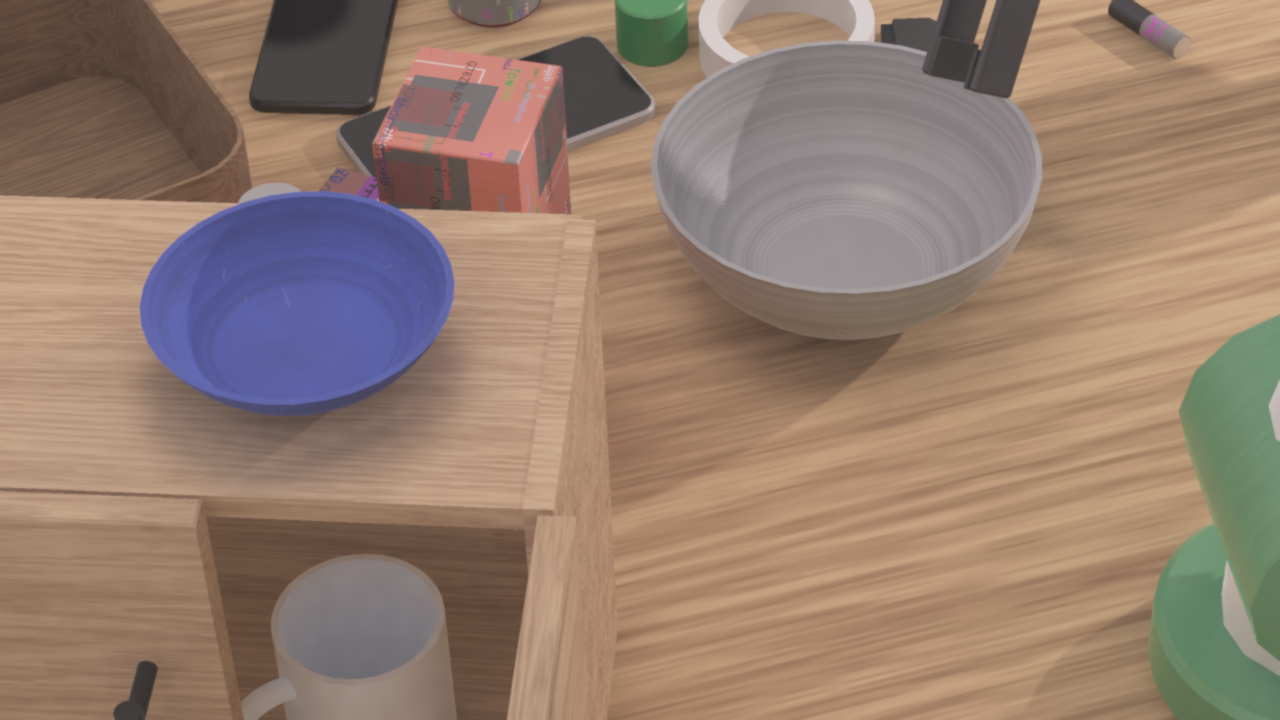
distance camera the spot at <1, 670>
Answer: 3.9 ft
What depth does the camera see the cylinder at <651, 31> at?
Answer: 5.5 ft
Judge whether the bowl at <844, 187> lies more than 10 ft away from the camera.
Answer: no
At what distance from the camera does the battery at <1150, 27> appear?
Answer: 5.5 ft
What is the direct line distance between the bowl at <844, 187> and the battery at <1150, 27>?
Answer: 0.7 ft
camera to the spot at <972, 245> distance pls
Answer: 5.1 ft
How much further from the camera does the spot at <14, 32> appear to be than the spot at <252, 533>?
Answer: 0.9 ft
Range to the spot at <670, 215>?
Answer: 4.9 ft
